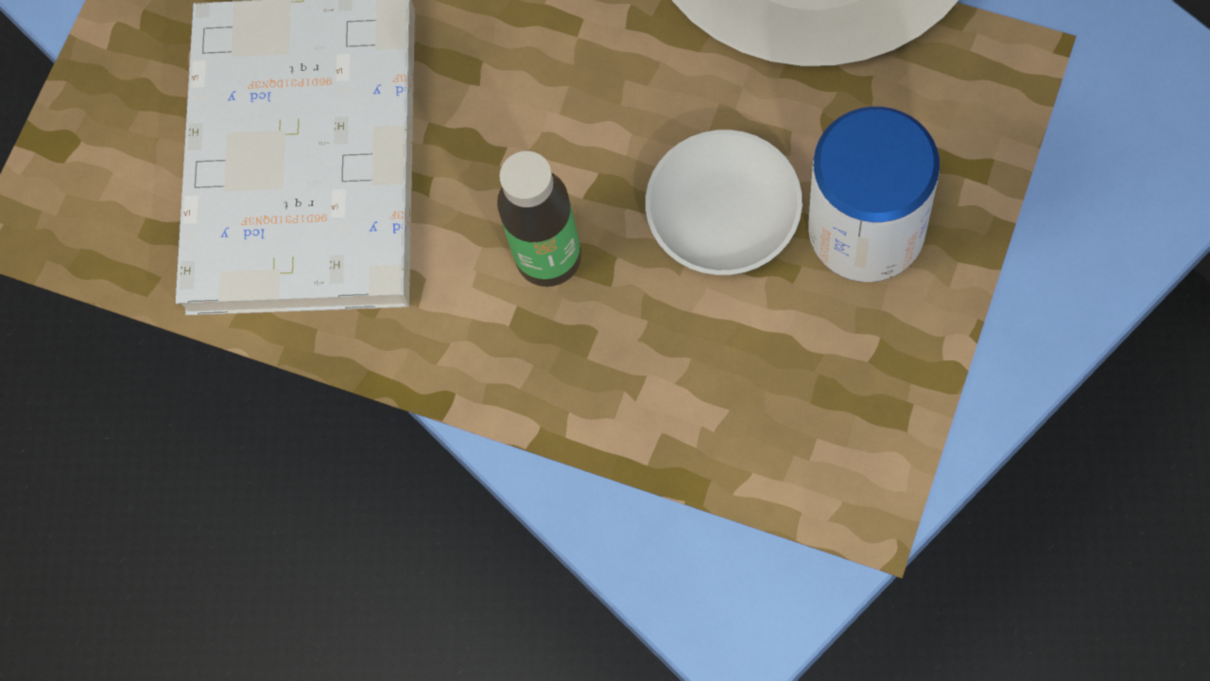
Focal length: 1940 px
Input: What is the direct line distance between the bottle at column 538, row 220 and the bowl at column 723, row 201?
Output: 0.5 ft
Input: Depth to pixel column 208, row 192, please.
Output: 4.1 ft
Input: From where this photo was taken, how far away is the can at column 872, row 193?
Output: 3.7 ft
